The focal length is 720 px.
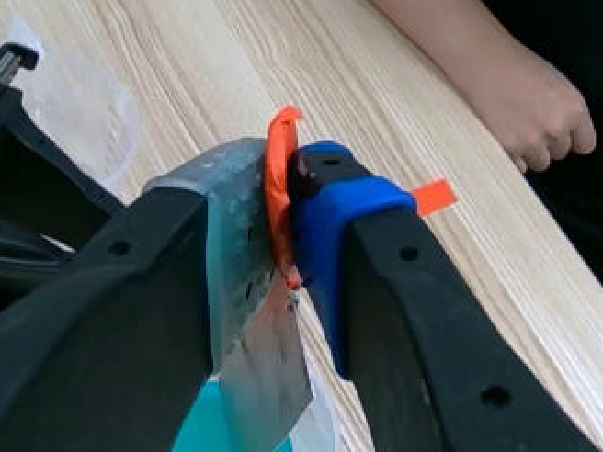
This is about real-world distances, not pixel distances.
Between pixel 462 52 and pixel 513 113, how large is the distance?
62 mm

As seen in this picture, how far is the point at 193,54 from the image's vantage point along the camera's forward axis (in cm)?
51.3

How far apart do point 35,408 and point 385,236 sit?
1.80 inches

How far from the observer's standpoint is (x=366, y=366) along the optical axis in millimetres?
97

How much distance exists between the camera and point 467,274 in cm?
48.6

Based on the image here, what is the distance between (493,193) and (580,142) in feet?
0.31

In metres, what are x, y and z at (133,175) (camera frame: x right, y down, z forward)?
(-0.105, -0.032, 0.460)

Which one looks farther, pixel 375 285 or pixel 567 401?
pixel 567 401

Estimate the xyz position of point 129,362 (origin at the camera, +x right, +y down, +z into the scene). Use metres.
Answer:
(-0.020, 0.016, 0.087)

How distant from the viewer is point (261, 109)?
0.51 meters

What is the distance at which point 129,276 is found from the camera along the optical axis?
84 millimetres

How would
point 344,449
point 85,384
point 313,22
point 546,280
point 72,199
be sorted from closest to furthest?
point 85,384 < point 72,199 < point 344,449 < point 546,280 < point 313,22

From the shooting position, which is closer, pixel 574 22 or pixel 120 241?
pixel 120 241

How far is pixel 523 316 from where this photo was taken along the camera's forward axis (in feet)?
1.58

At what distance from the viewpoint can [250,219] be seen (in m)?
0.12

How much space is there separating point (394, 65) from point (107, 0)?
219 millimetres

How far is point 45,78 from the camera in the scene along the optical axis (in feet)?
1.55
